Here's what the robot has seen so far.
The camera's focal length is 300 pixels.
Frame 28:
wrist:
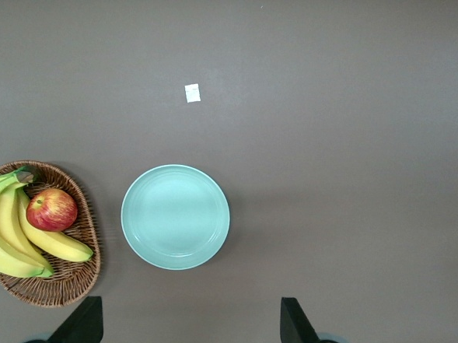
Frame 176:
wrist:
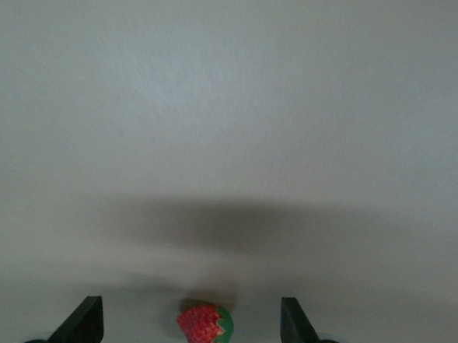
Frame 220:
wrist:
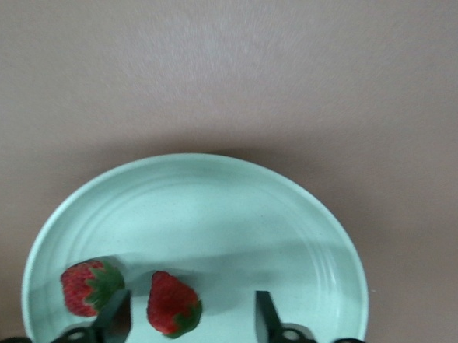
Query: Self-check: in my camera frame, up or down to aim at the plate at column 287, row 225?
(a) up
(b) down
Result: a
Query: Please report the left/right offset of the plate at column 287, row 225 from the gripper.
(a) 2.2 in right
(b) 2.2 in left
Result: a
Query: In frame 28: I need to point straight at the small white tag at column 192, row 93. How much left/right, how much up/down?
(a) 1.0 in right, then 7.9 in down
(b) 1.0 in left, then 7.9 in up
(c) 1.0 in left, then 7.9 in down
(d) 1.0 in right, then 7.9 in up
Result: b
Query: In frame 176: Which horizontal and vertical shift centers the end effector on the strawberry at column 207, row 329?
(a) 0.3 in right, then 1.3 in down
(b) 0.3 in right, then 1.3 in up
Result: a
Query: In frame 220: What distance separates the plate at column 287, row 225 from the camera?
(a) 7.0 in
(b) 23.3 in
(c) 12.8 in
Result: a
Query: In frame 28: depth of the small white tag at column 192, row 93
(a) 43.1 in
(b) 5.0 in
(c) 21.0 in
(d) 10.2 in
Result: c
